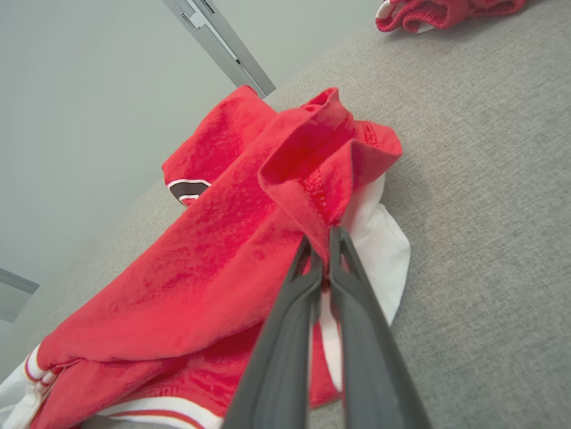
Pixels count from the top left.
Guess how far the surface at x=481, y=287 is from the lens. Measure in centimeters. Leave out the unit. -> 11.4
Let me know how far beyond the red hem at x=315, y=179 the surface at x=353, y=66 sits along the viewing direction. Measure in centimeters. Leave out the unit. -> 16.3
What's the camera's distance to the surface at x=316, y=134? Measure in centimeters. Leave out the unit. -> 13.1
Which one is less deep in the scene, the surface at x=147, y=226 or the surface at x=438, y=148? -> surface at x=438, y=148
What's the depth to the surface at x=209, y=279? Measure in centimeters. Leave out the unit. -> 17.7
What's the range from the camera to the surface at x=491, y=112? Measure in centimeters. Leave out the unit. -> 15.2
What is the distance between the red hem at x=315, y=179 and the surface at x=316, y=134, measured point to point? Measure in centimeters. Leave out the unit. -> 2.4
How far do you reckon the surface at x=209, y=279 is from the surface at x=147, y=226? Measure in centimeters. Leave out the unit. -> 22.2
